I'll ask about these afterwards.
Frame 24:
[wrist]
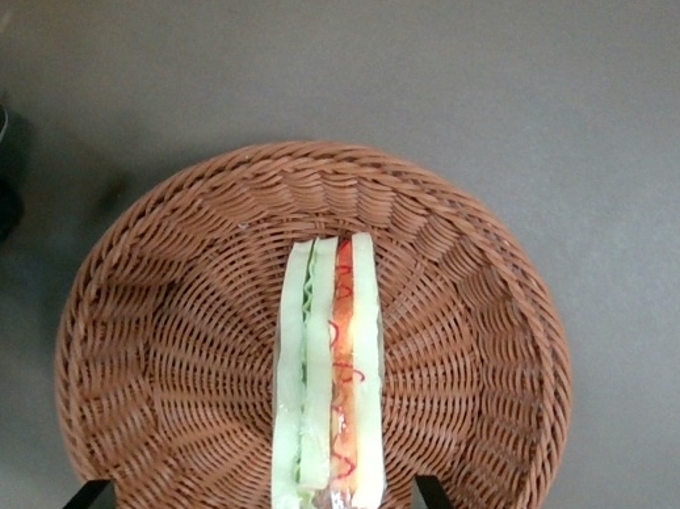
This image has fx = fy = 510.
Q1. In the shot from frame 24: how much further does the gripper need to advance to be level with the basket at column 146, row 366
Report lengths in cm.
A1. around 17.4 cm

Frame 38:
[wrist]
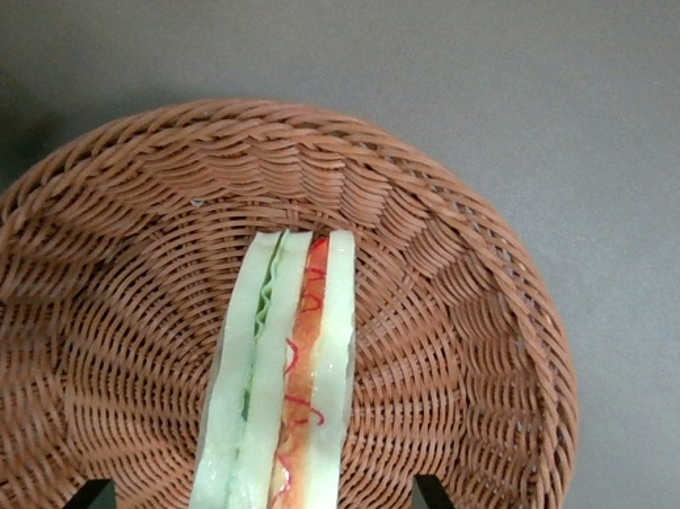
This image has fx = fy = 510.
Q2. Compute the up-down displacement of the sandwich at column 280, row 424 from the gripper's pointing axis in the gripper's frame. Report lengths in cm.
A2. 1.1 cm up

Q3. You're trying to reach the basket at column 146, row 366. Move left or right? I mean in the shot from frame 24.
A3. left

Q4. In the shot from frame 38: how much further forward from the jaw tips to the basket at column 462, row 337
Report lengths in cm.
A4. around 9.7 cm

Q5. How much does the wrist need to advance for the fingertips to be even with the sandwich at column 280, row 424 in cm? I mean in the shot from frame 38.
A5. around 2.1 cm

